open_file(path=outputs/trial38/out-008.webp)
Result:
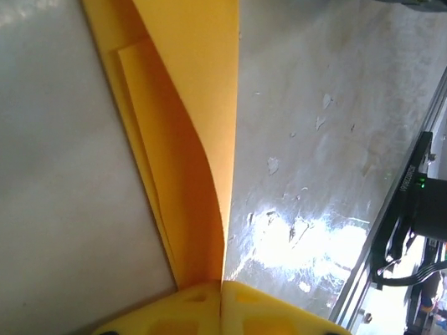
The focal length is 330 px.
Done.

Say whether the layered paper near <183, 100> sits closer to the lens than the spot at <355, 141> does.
yes
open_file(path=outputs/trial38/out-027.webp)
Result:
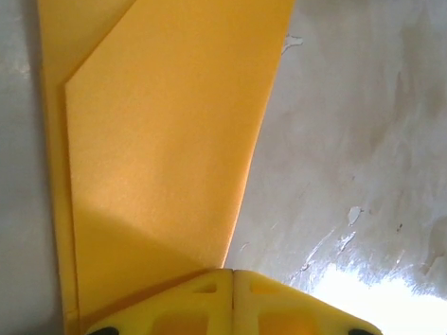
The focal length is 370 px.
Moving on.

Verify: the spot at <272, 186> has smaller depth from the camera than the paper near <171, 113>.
no
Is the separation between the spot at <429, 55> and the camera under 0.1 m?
no
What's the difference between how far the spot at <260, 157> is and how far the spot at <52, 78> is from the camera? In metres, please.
Depth difference is 0.04 m.
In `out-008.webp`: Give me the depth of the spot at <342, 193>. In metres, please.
That's 0.18 m.
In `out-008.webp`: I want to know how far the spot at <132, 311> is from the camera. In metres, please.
Close to 0.07 m.
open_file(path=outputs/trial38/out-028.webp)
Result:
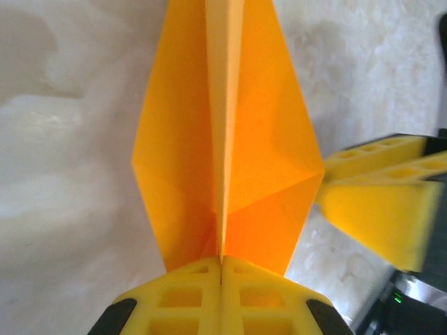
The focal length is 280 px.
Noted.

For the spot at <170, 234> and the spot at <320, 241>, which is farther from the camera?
Looks like the spot at <320, 241>.
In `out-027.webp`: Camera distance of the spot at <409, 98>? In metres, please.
0.16 m from the camera.
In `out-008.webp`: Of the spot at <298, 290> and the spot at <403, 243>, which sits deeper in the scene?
Probably the spot at <403, 243>.
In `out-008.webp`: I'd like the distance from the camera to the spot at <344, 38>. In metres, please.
Approximately 0.15 m.
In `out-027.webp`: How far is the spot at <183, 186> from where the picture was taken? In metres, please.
0.09 m from the camera.
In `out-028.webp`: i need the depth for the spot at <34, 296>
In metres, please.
Somewhere near 0.09 m.
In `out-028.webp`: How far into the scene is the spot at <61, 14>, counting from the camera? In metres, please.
Maybe 0.08 m.
